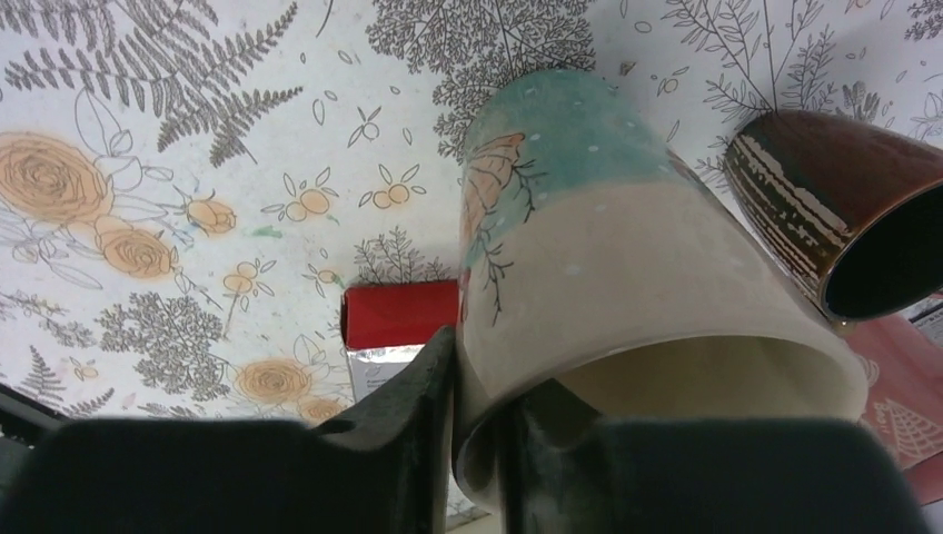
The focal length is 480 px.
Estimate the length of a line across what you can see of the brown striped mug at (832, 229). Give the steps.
Actual span ≈ 8.3 cm
Edge pixels: (832, 116), (832, 317)
Span in pixels = 317 − 116 = 201 px
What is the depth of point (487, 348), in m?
0.11
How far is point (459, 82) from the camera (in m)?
0.19
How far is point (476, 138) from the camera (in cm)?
18.1
